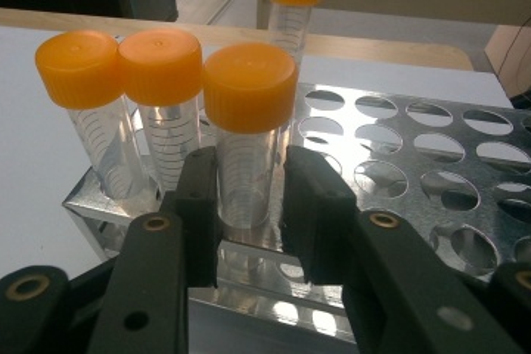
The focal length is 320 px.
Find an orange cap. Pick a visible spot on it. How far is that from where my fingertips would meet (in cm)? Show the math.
Where the fingertips would meet: at (253, 195), depth ≈ 11.2 cm
Orange cap: at (248, 71), depth ≈ 7.0 cm
Ahead = object depth − fingertip depth = 7.0 − 11.2 = -4.2 cm
Right of the fingertips ≈ -0.4 cm
Down from the fingertips ≈ -3.0 cm
Distance = √(ahead² + right² + down²) = √((-4.2)² + (-0.4)² + (-3.0)²) = 5.2 cm
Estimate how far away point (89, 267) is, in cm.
17.7
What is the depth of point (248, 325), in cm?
15.5
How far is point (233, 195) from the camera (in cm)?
8.4
